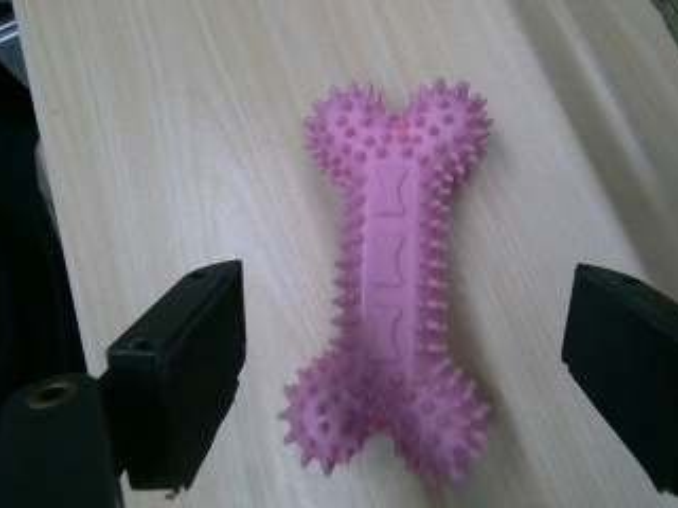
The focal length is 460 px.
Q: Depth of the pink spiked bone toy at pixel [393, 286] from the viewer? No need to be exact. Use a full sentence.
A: Seen from the camera, the pink spiked bone toy at pixel [393, 286] lies at a depth of 0.13 m.
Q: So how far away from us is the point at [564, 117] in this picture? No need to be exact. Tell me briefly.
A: The depth at the point at [564, 117] is 0.16 m.
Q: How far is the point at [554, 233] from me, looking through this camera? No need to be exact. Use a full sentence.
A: Measured from the camera, the point at [554, 233] is 0.15 m away.
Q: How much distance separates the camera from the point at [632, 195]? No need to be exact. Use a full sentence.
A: From where the picture was taken, the point at [632, 195] is about 0.15 m away.
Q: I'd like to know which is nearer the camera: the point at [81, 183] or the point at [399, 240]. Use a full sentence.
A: When the point at [81, 183] and the point at [399, 240] are compared by distance to the camera, the closer is the point at [399, 240].
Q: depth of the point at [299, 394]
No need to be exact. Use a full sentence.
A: The camera is separated from the point at [299, 394] by 0.13 m.
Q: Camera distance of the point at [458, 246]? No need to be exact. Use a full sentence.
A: The distance between the lens and the point at [458, 246] is 0.16 m.
